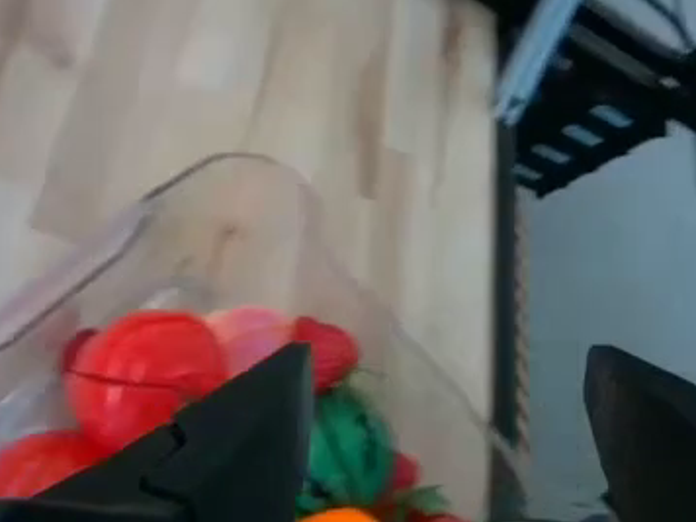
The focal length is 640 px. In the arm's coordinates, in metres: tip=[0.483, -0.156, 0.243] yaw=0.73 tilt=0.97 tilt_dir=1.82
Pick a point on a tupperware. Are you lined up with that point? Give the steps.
Tupperware: pixel (223, 214)
Going straight down, the gripper lands at: (134, 498)
Error right in the image ≈ 0.019 m
Error up in the image ≈ 0.147 m
Image right, in the arm's axes = (cos(yaw), sin(yaw)) = (cos(0.73), sin(0.73)) = (0.745, 0.667)
Image up, in the arm's axes = (-sin(yaw), cos(yaw)) = (-0.667, 0.745)
Move = error right × image right + error up × image up = 0.019 × (0.745, 0.667) + 0.147 × (-0.667, 0.745) = (-0.084, 0.122) m
Goal = tip + move = (0.483, -0.156) + (-0.084, 0.122) = (0.399, -0.034) m
Distance to move = √((-0.084)² + 0.122²) = 0.148 m
Lined up (within 0.02 m)? 0.148 ≥ 0.02, so no
